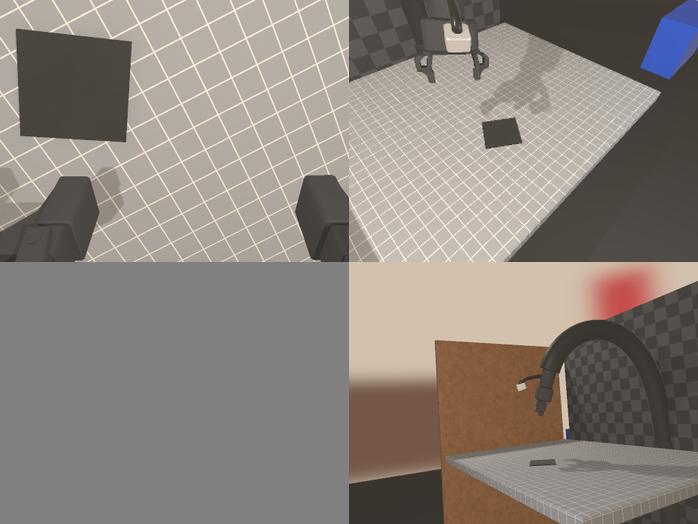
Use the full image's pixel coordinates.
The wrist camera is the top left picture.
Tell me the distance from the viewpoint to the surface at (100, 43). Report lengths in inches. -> Around 9.3 inches.
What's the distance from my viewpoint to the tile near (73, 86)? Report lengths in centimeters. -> Around 24.6 centimeters.
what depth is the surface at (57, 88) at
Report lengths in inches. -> Around 9.7 inches.
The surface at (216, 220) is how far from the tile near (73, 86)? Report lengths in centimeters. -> Around 18.5 centimeters.
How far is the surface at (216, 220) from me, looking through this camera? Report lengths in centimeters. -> Around 30.2 centimeters.
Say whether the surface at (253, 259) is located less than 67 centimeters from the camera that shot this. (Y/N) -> Y.
